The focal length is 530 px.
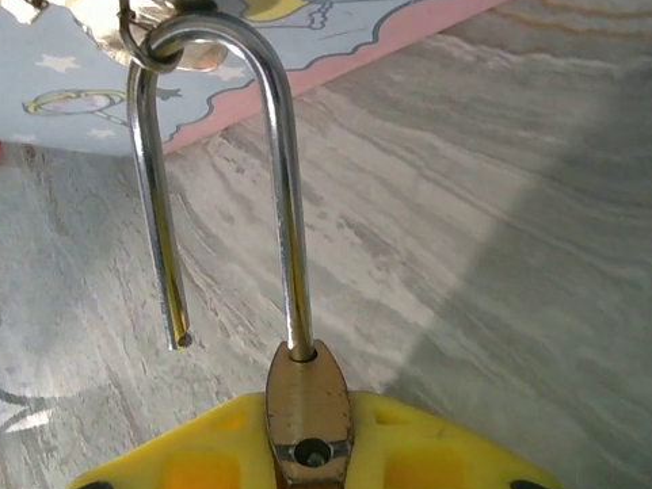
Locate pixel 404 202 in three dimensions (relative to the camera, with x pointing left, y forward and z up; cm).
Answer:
(-1.4, 9.4, 0.7)

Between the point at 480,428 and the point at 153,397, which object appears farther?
the point at 153,397

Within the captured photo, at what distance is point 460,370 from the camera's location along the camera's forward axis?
0.086 m

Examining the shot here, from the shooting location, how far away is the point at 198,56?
7.7 cm

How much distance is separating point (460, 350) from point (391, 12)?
5.5cm

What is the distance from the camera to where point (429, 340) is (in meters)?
0.090

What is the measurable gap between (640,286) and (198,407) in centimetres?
10.7

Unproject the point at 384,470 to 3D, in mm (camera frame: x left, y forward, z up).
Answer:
(-8, 71, -30)

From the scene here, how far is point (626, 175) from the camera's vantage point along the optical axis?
0.070 metres

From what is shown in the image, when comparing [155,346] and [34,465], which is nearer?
[155,346]

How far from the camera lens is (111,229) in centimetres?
17.4

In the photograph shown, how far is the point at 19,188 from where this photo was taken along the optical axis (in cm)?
24.4

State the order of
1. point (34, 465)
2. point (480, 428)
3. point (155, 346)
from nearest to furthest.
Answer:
point (480, 428) < point (155, 346) < point (34, 465)

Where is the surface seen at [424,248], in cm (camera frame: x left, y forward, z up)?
(-1.7, 9.1, -0.1)

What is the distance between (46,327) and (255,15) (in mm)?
186

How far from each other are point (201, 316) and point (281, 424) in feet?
0.212

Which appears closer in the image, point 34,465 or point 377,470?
point 377,470

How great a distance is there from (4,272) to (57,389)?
0.285 feet

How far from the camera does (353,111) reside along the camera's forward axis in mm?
102

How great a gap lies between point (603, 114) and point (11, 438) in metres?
0.279

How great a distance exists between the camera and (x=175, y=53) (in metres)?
0.068

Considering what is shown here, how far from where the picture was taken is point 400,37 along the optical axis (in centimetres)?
9.0

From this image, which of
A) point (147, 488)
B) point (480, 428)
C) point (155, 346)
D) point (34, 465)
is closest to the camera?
point (147, 488)
